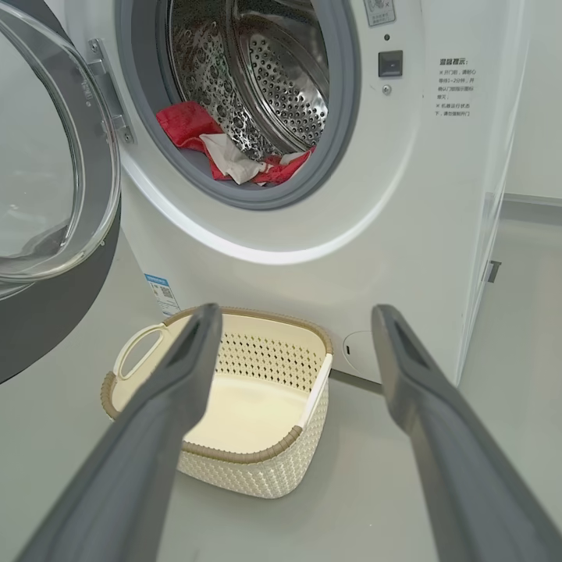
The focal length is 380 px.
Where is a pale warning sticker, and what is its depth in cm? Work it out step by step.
Pixel: (456, 75)
Edges: (436, 86), (474, 88)
Apparent span = sqrt((474 - 436)^2 + (88 - 86)^2) = 38 px
Real span: about 2.9 cm
Depth = focal length * real span / apparent span = 380 * 2.9 / 38 = 29.0 cm
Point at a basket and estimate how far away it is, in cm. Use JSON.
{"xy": [272, 412], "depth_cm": 56.6}
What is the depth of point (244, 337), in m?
0.591
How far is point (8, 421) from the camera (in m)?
0.647
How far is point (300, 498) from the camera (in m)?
0.467
